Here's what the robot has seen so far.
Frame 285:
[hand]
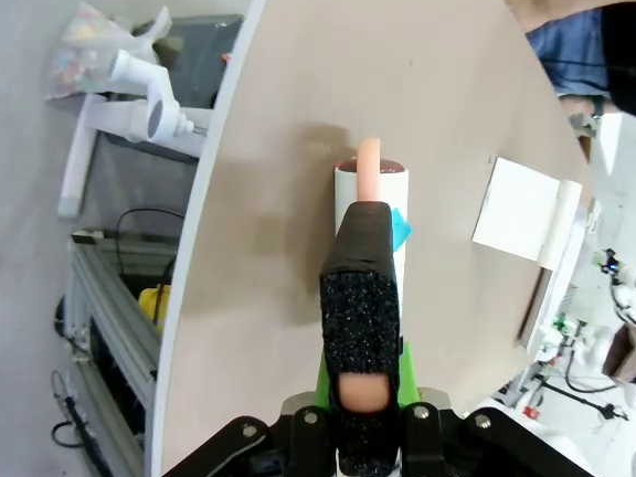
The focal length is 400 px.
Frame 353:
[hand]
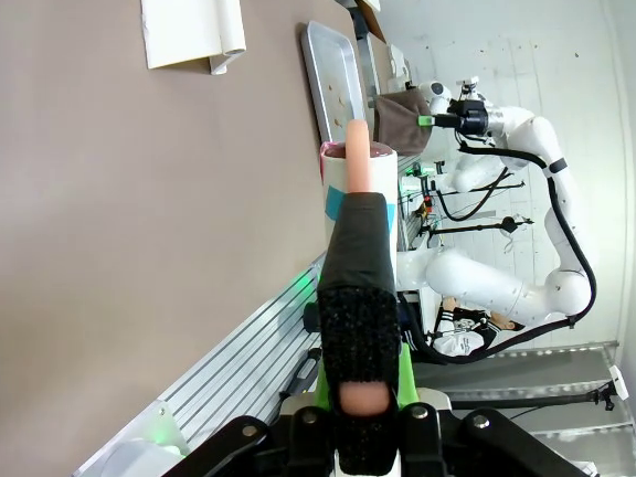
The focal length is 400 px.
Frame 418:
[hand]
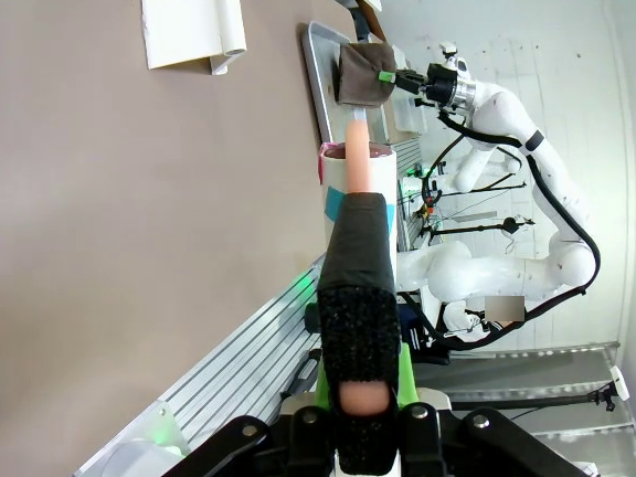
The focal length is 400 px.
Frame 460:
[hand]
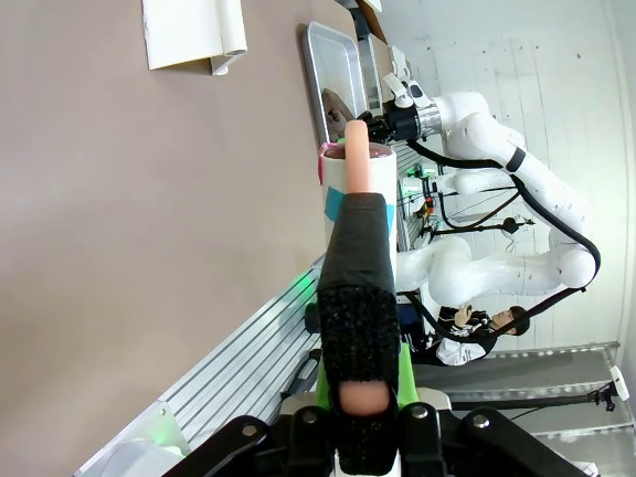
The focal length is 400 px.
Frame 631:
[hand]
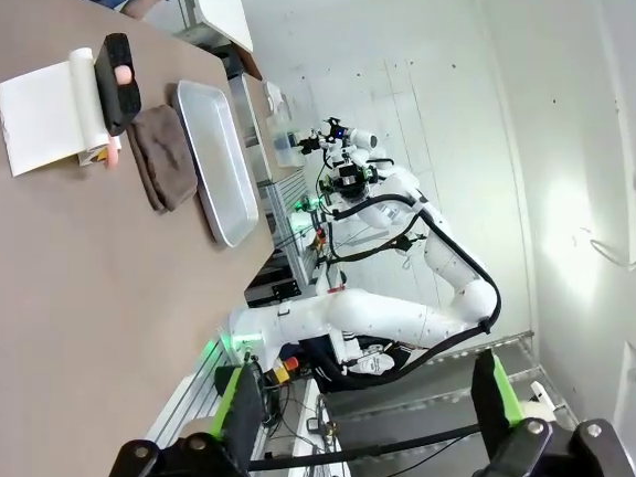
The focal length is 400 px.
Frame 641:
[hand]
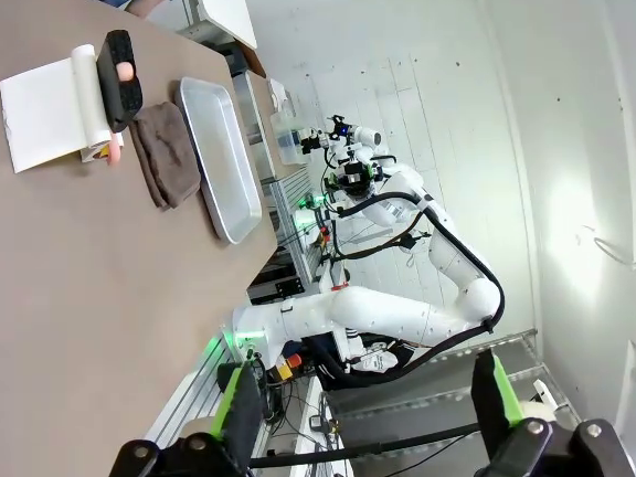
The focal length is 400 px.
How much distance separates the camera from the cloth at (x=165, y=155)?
Maybe 62.0 centimetres.
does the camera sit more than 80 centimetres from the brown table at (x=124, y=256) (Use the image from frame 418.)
No
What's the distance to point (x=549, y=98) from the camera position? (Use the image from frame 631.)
About 261.5 centimetres from the camera.
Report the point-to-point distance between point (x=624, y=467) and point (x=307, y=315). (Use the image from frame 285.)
Around 427.9 centimetres.
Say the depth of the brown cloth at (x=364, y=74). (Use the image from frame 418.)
That's 86.8 centimetres.
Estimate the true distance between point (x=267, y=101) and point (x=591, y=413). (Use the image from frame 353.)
Straight line: 353.7 centimetres.
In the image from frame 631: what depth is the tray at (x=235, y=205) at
Approximately 95.0 centimetres.
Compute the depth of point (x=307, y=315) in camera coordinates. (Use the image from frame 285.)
28.1 centimetres.
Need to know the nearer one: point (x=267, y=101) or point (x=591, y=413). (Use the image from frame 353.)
Point (x=267, y=101) sits closer.
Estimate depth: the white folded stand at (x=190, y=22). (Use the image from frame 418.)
Looks like 38.8 centimetres.
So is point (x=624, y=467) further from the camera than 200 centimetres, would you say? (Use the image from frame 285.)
Yes
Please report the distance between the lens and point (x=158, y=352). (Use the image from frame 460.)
Looks like 38.6 centimetres.
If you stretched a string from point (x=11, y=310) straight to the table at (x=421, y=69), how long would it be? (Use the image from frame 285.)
Close to 106.3 centimetres.
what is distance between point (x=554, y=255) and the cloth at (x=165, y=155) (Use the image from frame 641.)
Estimated: 347.9 centimetres.
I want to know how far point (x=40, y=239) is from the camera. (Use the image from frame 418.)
It's roughly 27.5 centimetres from the lens.
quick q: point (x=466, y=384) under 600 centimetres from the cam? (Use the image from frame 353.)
Yes
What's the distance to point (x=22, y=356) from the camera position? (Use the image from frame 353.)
Close to 24.6 centimetres.
